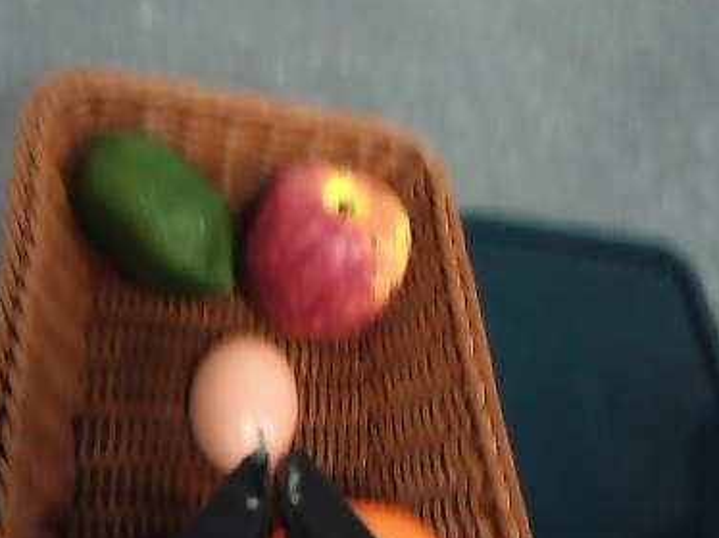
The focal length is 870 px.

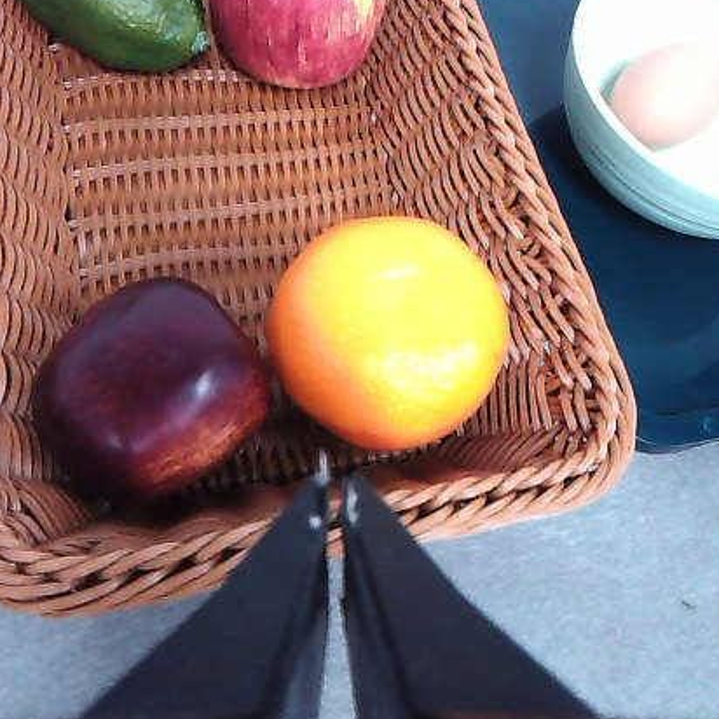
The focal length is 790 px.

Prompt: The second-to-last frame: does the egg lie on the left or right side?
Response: left

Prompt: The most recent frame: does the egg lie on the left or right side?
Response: right

